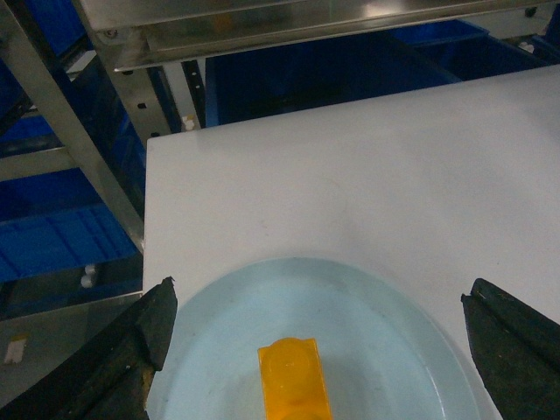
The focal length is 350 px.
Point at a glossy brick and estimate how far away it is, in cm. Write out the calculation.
Location: (295, 376)
Edges: (262, 385), (323, 376)
Span in pixels = √((323 - 262)² + (385 - 376)²) = 62 px
Real span ≈ 2.8 cm
Depth = focal length · real span / span in pixels = 350 · 2.8 / 62 = 15.8 cm
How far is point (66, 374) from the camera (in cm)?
6.6
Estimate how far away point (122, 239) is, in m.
0.787
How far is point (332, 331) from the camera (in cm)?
21.9
